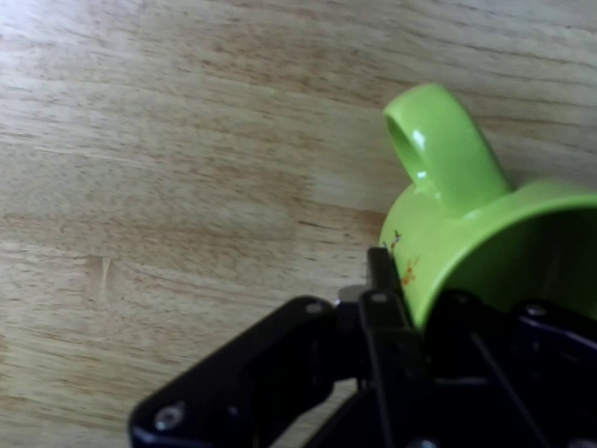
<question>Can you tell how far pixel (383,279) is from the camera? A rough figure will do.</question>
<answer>Maybe 14 cm.</answer>
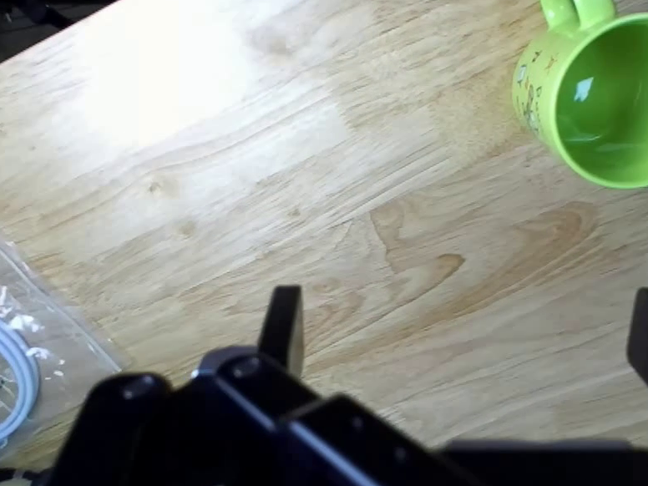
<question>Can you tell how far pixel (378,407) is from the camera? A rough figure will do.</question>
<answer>Maybe 48 cm.</answer>
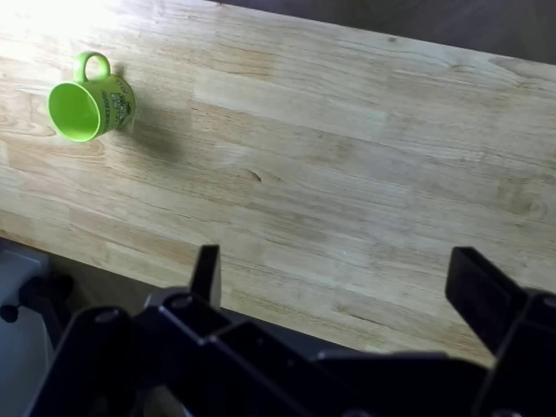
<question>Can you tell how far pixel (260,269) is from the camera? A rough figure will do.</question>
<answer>Maybe 74 cm.</answer>
